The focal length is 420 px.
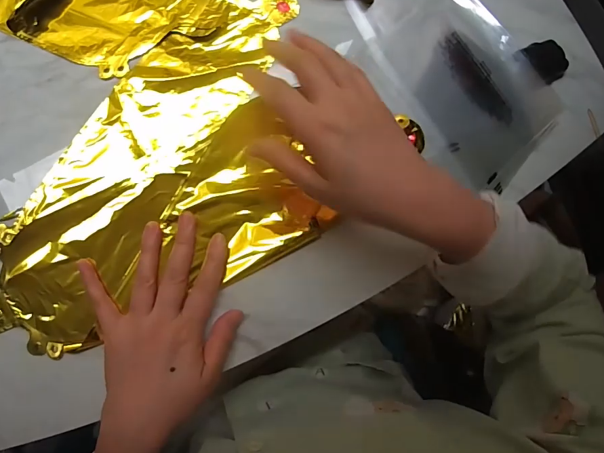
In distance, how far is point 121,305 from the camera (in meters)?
0.33

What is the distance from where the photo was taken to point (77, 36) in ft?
1.12

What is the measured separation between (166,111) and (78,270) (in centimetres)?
16.3

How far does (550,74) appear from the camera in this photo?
1.537 ft

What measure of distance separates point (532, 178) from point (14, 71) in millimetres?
583

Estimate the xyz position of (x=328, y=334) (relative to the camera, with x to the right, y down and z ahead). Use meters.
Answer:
(0.038, 0.145, 0.549)

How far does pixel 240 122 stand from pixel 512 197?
308 mm

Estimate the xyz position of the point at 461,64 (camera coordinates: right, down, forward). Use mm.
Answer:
(194, -183, 439)

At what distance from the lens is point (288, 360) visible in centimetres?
52.0

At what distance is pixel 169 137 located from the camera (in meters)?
0.35

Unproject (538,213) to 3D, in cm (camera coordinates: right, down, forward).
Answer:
(57.6, -1.9, 89.2)

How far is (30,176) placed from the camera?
12.46 inches

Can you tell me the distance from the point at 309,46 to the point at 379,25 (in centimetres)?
16.3

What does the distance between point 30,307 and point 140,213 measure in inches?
5.22

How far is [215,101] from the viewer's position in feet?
1.20

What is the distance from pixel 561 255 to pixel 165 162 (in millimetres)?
360

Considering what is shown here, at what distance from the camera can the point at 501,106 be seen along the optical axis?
447mm

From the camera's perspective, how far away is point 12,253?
0.30 m
